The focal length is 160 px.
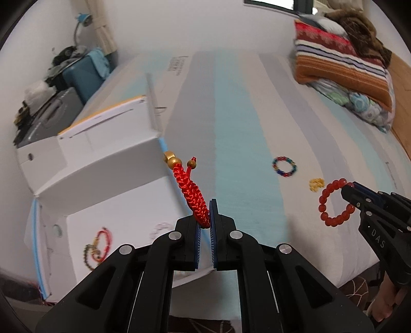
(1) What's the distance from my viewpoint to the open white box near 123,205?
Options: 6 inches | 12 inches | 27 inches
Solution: 12 inches
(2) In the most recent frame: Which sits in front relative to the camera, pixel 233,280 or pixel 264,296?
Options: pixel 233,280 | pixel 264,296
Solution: pixel 264,296
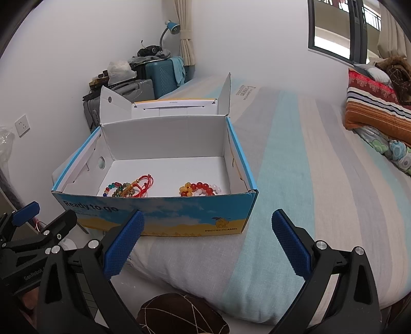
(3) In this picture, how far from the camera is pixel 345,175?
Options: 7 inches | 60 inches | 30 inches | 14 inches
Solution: 14 inches
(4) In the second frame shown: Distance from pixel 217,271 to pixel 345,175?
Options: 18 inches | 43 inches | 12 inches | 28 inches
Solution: 18 inches
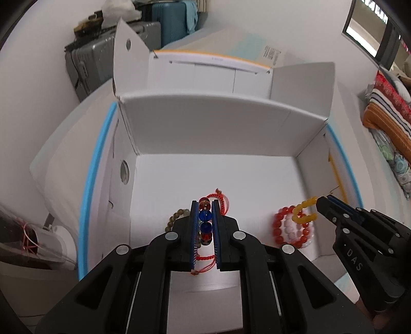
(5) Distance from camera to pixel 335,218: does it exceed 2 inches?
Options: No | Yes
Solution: Yes
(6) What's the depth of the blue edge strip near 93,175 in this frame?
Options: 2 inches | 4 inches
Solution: 4 inches
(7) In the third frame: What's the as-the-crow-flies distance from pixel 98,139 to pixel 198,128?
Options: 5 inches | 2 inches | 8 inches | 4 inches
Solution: 5 inches
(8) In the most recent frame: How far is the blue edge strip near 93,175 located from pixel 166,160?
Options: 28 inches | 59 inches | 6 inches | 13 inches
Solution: 6 inches
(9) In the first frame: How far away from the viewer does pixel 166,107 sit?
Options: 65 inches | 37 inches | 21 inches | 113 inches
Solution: 21 inches
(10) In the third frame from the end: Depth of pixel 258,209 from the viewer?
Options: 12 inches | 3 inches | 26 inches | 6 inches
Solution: 12 inches
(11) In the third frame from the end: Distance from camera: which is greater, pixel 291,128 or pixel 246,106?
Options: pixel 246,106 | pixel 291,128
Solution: pixel 246,106
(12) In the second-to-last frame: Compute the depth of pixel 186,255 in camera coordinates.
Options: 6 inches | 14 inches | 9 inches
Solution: 9 inches
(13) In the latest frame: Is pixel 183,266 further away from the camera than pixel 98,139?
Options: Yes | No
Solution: No
